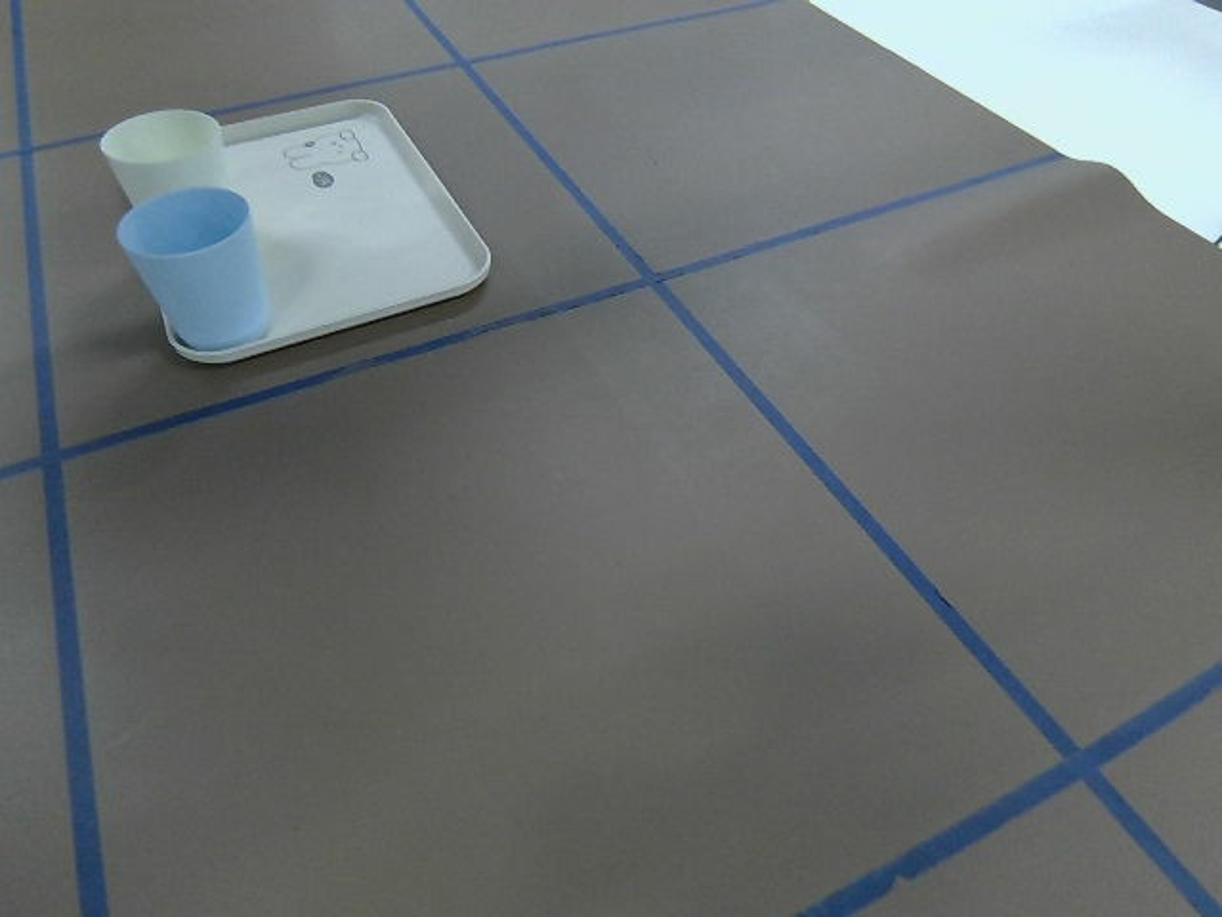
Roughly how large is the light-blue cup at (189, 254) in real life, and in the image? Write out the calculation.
True span ≈ 10.1 cm
Edges: (177, 191), (208, 348)
Apparent span = √((208 - 177)² + (348 - 191)²) = 160 px
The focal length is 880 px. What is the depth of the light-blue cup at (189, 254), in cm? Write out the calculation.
Depth = focal length × true span / apparent span = 880 × 10.1 / 160 = 55.5 cm
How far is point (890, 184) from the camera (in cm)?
72.4
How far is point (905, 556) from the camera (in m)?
0.467
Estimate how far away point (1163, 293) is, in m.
0.624
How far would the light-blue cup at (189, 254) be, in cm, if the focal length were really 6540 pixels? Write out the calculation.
Depth = focal length × true span / apparent span = 6540 × 10.1 / 160 = 412.8 cm
